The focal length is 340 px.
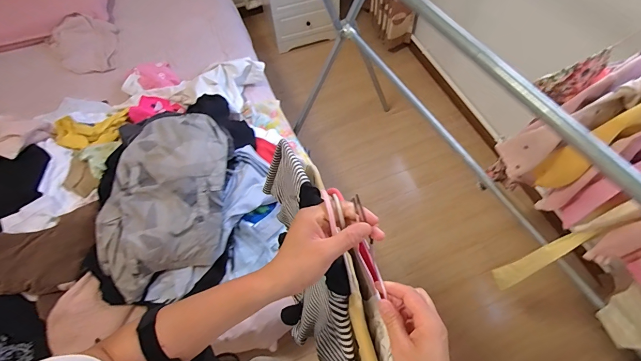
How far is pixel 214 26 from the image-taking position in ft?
5.044

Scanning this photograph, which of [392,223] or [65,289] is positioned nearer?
[65,289]

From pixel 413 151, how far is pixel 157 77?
1263 mm

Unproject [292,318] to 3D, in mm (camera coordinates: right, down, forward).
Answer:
(-52, 255, 629)

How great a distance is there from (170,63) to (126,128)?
19.97 inches

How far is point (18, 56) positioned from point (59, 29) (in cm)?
20.5

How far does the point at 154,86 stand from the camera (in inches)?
54.13

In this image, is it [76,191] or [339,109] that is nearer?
[76,191]

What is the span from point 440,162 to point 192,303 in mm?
1575

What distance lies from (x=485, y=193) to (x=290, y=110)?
1076 mm

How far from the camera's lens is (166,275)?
92.7 centimetres

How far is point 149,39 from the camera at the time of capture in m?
1.479

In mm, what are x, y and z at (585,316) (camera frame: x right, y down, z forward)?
(1055, 539, 1352)

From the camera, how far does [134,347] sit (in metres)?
0.382

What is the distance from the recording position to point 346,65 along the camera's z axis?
204.6cm

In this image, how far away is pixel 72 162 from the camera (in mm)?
1040

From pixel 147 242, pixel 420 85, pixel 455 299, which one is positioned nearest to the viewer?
pixel 147 242

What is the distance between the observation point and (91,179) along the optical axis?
1.031 meters

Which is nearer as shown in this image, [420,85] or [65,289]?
[65,289]

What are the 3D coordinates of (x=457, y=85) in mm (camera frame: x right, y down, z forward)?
(779, -538, 1931)

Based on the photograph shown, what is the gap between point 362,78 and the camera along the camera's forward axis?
6.662ft

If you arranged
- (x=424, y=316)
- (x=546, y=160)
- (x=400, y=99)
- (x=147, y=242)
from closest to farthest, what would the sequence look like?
(x=424, y=316) < (x=546, y=160) < (x=147, y=242) < (x=400, y=99)

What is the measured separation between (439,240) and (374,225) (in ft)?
4.218
